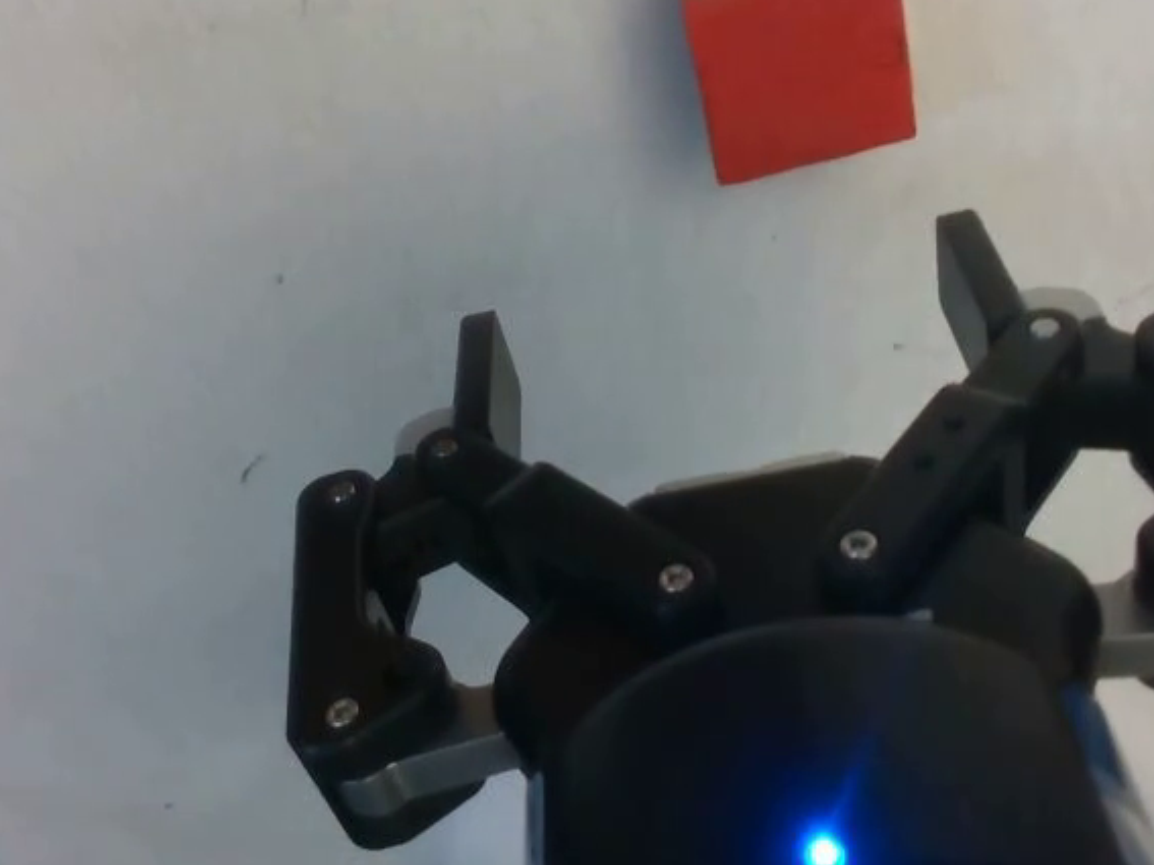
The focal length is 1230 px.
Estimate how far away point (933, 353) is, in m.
0.400
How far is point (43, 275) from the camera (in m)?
0.386
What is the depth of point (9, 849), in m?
0.598
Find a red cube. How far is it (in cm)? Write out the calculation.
Position in the image: (796, 60)
Opposite edges: (694, 70), (904, 31)
Size in the image = √((904 − 694)² + (70 − 31)²) = 214 px
Physical size ≈ 4.8 cm
Distance from the camera = focal length × physical size / size in the image = 1230 × 4.8 / 214 = 27.6 cm
